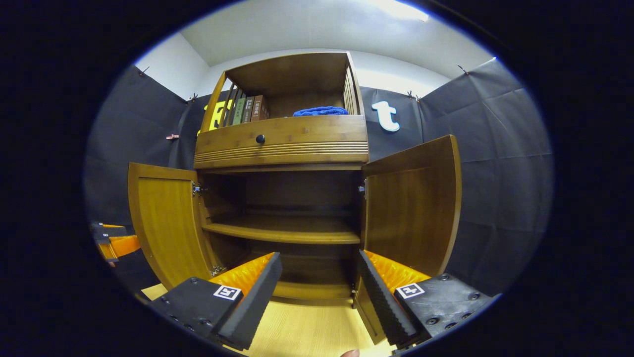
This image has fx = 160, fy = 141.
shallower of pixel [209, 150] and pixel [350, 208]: Pixel [209, 150]
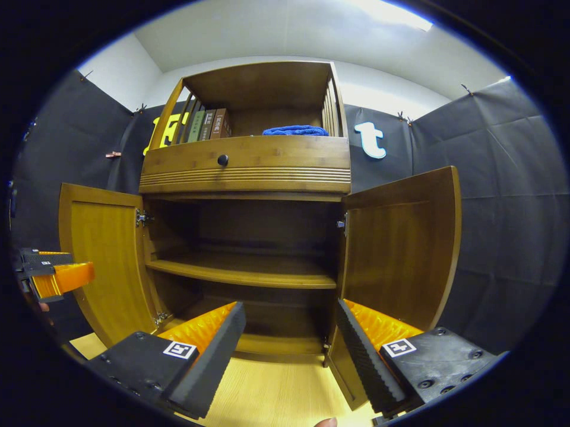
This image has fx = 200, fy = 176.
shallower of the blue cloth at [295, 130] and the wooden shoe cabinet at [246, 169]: The wooden shoe cabinet
